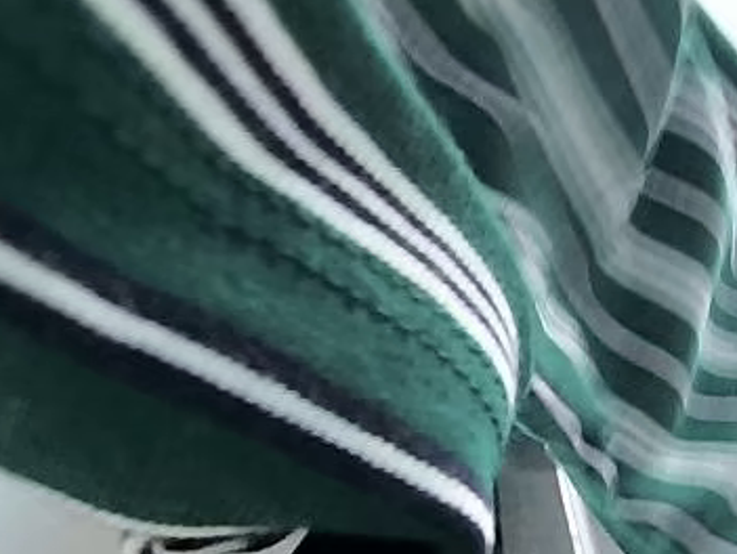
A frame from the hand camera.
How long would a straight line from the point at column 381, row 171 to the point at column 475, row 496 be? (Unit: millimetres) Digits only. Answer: 34
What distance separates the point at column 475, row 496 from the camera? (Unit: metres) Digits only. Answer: 0.058
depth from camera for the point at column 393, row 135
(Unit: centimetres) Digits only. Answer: 7.0
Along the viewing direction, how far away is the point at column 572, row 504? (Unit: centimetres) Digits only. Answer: 5.9
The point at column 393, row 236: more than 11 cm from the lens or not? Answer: Nope
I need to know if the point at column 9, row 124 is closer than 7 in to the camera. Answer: Yep
